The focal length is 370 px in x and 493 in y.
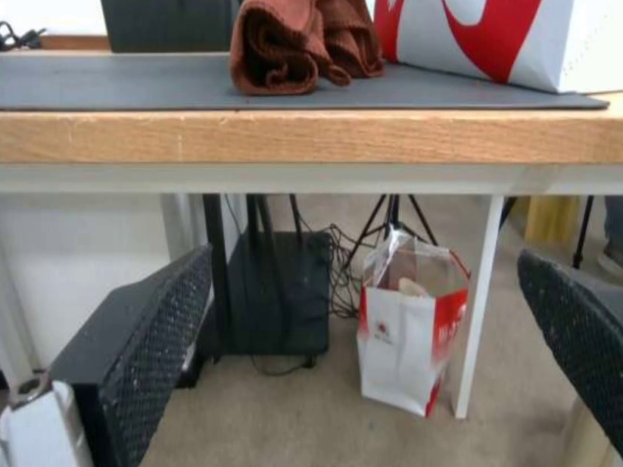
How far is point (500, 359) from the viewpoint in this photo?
3.955 ft

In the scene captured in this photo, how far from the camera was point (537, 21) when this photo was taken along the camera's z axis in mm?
270

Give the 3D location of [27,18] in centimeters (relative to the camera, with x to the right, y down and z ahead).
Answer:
(-60.6, -34.5, 82.9)

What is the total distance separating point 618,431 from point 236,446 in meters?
1.06

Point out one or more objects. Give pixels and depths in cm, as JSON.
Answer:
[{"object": "towel", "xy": [300, 31], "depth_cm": 24.9}]

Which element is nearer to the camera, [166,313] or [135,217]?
[166,313]

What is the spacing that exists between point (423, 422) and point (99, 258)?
3.254 feet

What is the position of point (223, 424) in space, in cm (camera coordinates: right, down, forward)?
(-25.1, 41.3, 106.9)

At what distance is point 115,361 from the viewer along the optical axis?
0.07m

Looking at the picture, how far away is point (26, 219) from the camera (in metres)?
1.04

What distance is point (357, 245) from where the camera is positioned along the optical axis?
163.1cm

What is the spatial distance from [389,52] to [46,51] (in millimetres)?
726

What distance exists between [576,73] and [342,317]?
115.7 cm

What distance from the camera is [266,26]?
0.25 meters

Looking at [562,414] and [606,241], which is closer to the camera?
[562,414]

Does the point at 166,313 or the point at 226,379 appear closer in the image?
the point at 166,313

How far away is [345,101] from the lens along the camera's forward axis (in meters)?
0.24

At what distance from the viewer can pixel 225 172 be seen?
0.817 feet
